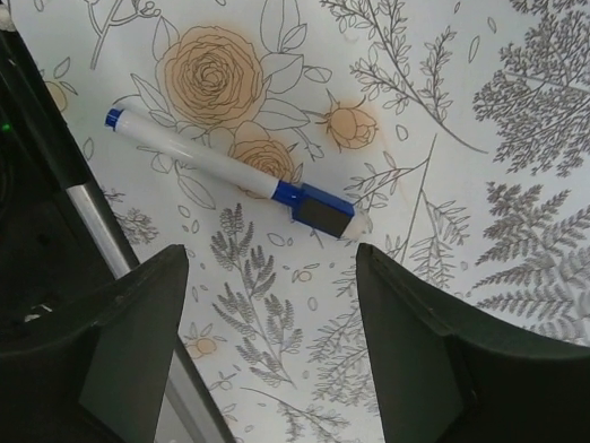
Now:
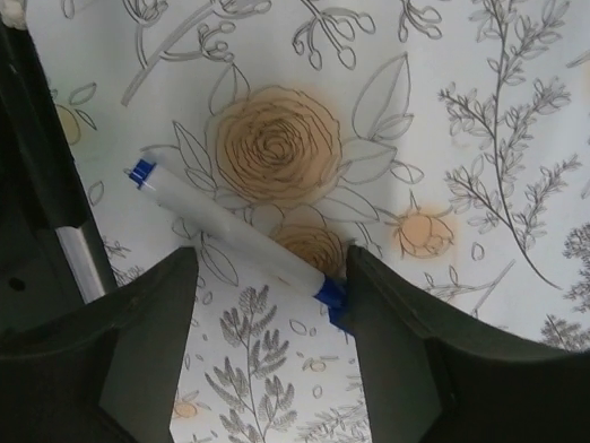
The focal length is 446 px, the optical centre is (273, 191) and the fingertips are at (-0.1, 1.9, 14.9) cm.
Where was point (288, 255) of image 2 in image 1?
[245, 168]
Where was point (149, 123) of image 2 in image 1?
[114, 80]
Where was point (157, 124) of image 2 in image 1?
[120, 79]
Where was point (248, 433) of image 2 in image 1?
[265, 361]
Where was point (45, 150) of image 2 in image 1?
[45, 121]
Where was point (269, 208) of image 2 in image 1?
[221, 131]
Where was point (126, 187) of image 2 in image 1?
[109, 138]
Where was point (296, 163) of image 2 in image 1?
[230, 86]
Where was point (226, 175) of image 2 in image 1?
[180, 110]
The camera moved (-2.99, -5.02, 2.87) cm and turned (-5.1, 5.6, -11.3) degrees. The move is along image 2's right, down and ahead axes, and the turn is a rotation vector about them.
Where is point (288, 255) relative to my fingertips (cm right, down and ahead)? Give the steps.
Match in image 1: (245, 168)
Lens distortion: small
Without the rotation = (245, 168) rotated by (5.1, -5.6, 11.3) degrees = (210, 118)
Disparity in y = 118 − 255 = -137 px
Pixels from centre = 118 − 191 = -73 px
Depth = (focal length × move down − pixels from centre × move ahead) / disparity = (446 × (-5.02) − (-73) × 2.87) / (-137) = (-2238.92 − (-209.51)) / (-137) = -2029.41 / (-137) = 14.8 cm
Right of the camera = (x − centre x) × depth / focal length = (288 − 273) × 14.8 / 446 = 0.5 cm
Down from the camera = (y − centre y) × depth / focal length = (255 − 191) × 14.8 / 446 = 2.1 cm
Offset = (right, down, depth) − fingertips = (0.5, 2.1, 14.8) − (-0.1, 1.9, 14.9) = (0.6, 0.2, -0.1) cm
Is that point where the fingertips would close? yes
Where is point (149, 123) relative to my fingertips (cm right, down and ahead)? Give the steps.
Match in image 1: (114, 80)
Lens distortion: small
Without the rotation = (114, 80) rotated by (5.1, -5.6, 11.3) degrees = (89, -4)
Disparity in y = -4 − 123 = -127 px
Pixels from centre = -4 − 191 = -195 px
Depth = (focal length × move down − pixels from centre × move ahead) / disparity = (446 × (-5.02) − (-195) × 2.87) / (-127) = (-2238.92 − (-559.65)) / (-127) = -1679.27 / (-127) = 13.2 cm
Right of the camera = (x − centre x) × depth / focal length = (149 − 273) × 13.2 / 446 = -3.7 cm
Down from the camera = (y − centre y) × depth / focal length = (123 − 191) × 13.2 / 446 = -2.0 cm
Offset = (right, down, depth) − fingertips = (-3.7, -2.0, 13.2) − (-0.1, 1.9, 14.9) = (-3.6, -3.9, -1.7) cm
Is that point where the fingertips would close? no
